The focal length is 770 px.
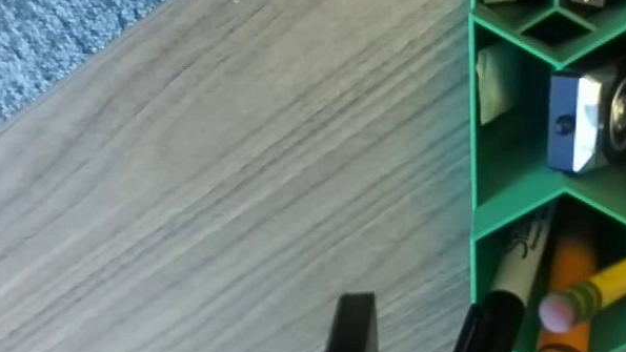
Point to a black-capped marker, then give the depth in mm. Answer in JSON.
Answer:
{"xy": [495, 330], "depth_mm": 207}

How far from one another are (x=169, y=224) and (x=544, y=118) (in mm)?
162

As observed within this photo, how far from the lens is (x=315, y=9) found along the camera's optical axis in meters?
0.293

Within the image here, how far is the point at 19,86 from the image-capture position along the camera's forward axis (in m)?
1.181

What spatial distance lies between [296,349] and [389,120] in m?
0.111

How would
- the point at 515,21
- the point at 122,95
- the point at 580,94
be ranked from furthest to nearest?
the point at 122,95
the point at 515,21
the point at 580,94

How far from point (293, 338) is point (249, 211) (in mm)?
60

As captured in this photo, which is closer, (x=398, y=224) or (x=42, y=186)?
(x=398, y=224)

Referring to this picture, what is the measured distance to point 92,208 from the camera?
1.116 ft

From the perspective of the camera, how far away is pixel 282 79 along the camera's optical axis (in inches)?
11.97

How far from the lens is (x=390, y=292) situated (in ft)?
1.046

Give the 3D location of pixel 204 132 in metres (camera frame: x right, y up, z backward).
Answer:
(-0.041, 0.016, -0.318)

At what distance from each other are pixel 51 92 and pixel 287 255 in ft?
0.366

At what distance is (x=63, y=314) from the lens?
35.9 cm

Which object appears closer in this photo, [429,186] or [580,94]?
[580,94]

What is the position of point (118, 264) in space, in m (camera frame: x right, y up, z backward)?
(-0.081, -0.038, -0.345)

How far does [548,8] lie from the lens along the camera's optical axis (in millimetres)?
234

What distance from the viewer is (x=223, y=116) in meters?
0.314
